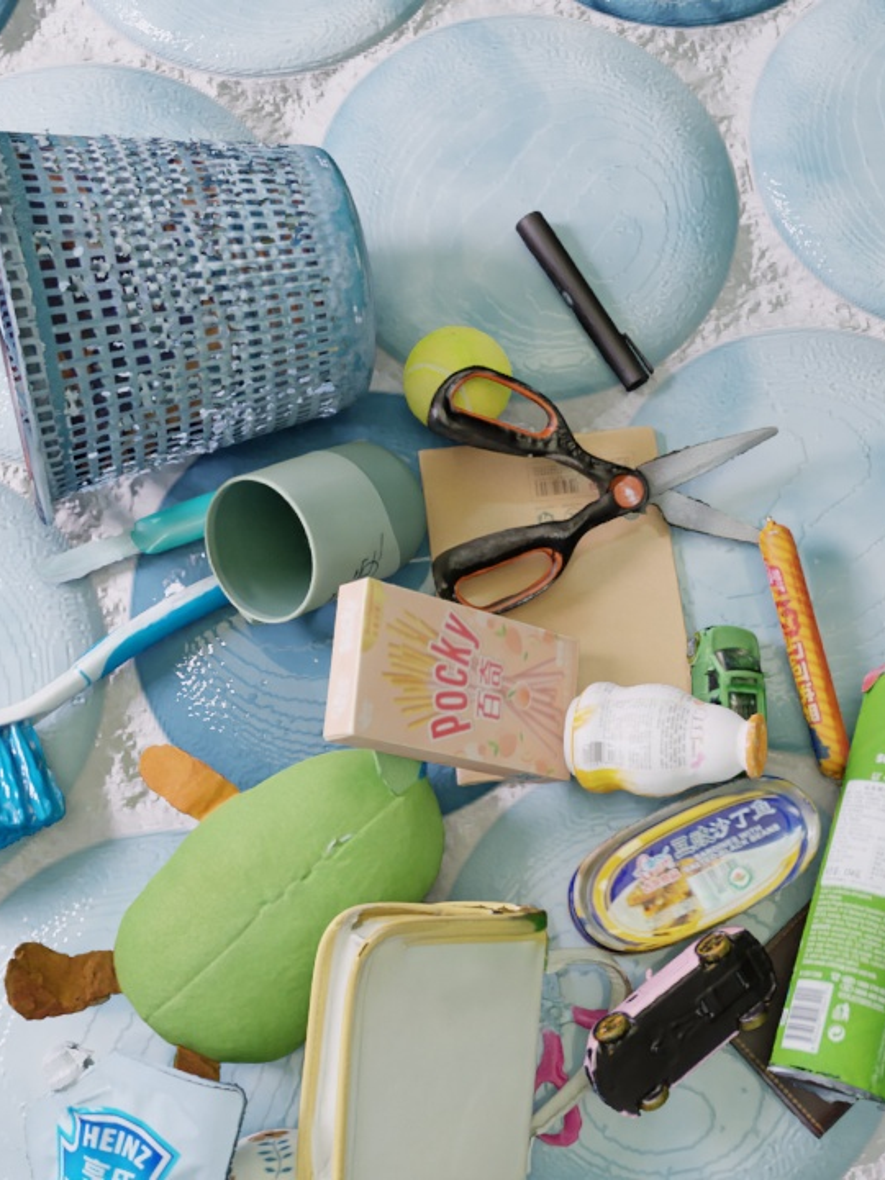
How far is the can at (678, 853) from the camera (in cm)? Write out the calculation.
Opposite edges: (577, 928), (812, 800)
Physical size ≈ 15.1 cm
Size in the image = sqrt((812 - 577)^2 + (928 - 800)^2) = 268 px
Focal length ≈ 1500 px
Depth = focal length * physical size / size in the image = 1500 * 15.1 / 268 = 84.5 cm
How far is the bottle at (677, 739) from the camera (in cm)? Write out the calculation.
Opposite edges: (563, 732), (767, 750)
Physical size ≈ 11.4 cm
Size in the image = sqrt((767 - 563)^2 + (750 - 732)^2) = 205 px
Depth = focal length * physical size / size in the image = 1500 * 11.4 / 205 = 83.4 cm
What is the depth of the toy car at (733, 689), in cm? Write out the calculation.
Opposite edges: (741, 627), (747, 777)
Physical size ≈ 8.8 cm
Size in the image = sqrt((747 - 741)^2 + (777 - 627)^2) = 150 px
Depth = focal length * physical size / size in the image = 1500 * 8.8 / 150 = 88.0 cm
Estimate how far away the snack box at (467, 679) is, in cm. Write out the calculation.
Opposite edges: (332, 645), (576, 694)
Physical size ≈ 13.6 cm
Size in the image = sqrt((576 - 332)^2 + (694 - 645)^2) = 249 px
Depth = focal length * physical size / size in the image = 1500 * 13.6 / 249 = 81.9 cm
